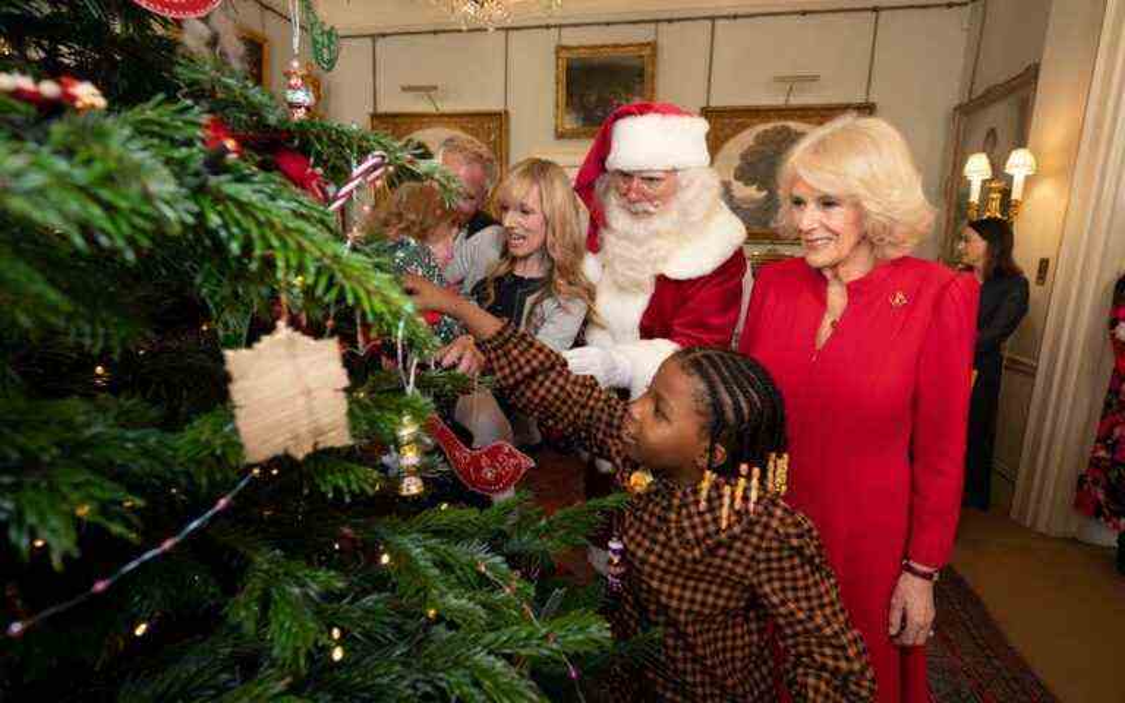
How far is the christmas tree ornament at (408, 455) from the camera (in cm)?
92.6
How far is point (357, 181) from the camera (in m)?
0.660
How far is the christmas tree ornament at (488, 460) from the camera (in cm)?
136.1
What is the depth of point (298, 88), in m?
0.749
